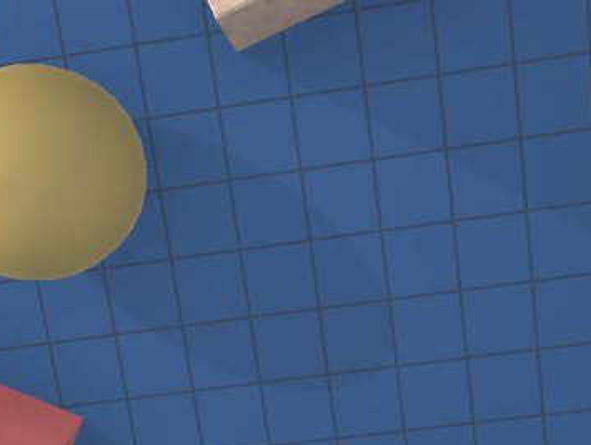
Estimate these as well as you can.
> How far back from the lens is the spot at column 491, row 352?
256 millimeters
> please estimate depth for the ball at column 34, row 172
179 millimeters
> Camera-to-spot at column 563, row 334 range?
256 millimeters
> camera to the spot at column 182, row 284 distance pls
250 millimeters
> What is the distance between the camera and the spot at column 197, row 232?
248 millimeters
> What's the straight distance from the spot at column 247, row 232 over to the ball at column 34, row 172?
88 millimeters
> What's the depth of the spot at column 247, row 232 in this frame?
248 millimeters
